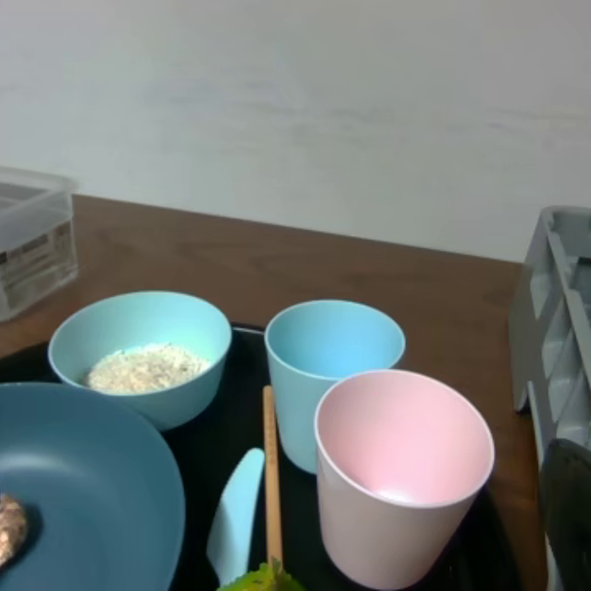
(1) For alignment with the stick at pixel column 274, row 536, how much vertical motion in the tool frame does the gripper need?
Solution: 0.154 m down.
(2) How far is it from the fingertips to the light-blue cup at pixel column 332, row 339?
Solution: Roughly 0.233 m.
(3) find the forward offset of the stick at pixel column 274, row 536 from the fingertips along the approach axis
Solution: Roughly 0.123 m.
